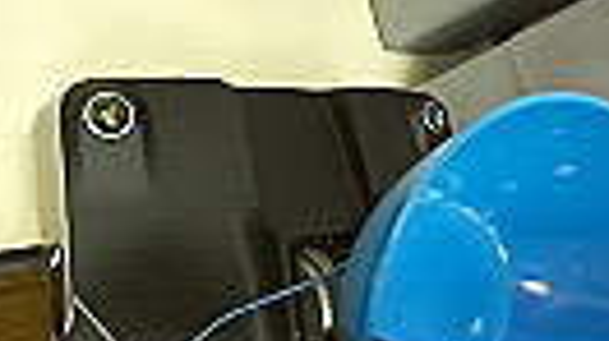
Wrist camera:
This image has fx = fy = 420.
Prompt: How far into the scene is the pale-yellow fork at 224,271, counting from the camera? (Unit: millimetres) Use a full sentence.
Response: I don't see any pale-yellow fork in this image.

